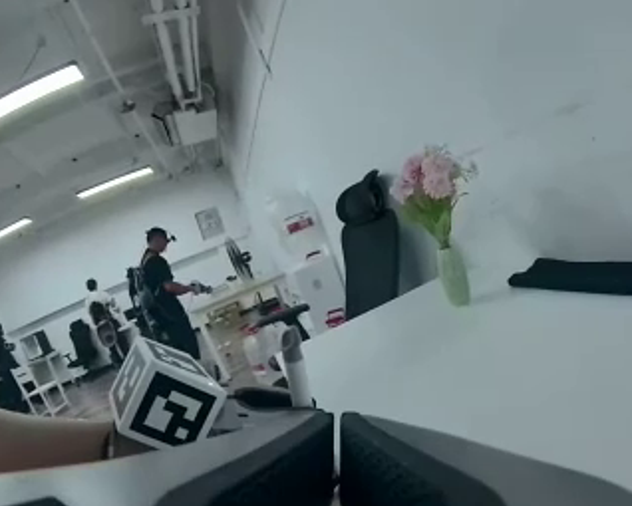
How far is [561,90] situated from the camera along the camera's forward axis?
42.4 centimetres

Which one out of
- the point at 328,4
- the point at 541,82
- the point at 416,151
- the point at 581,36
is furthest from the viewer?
the point at 328,4

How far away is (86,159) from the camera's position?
4.088m

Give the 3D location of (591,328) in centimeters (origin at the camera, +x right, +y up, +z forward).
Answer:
(39.3, -10.4, 32.1)

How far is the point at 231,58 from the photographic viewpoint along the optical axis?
8.571 feet

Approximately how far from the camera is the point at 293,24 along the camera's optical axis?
1.316 meters

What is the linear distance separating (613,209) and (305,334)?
1.240 meters

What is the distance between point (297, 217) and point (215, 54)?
266.2 centimetres

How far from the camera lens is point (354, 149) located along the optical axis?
1254 millimetres

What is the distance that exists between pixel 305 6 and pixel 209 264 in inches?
168.83

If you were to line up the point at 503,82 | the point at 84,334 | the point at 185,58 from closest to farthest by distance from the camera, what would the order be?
the point at 503,82 < the point at 185,58 < the point at 84,334

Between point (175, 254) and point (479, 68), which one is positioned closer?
point (479, 68)

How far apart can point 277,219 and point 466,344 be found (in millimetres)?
1643

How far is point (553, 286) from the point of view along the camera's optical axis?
0.482 m

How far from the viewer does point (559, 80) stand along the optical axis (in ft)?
1.376

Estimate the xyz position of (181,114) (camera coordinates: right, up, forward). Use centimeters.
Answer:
(-160.0, 165.3, 329.1)

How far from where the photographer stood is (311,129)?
1601mm

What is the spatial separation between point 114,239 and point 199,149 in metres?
2.094

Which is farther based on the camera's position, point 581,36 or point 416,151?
point 416,151

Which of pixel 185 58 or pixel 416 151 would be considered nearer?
pixel 416 151

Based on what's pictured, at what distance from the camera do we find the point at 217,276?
4.913 meters

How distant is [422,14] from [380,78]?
0.276 m

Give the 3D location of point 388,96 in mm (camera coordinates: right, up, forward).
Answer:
(231, 521, 915)
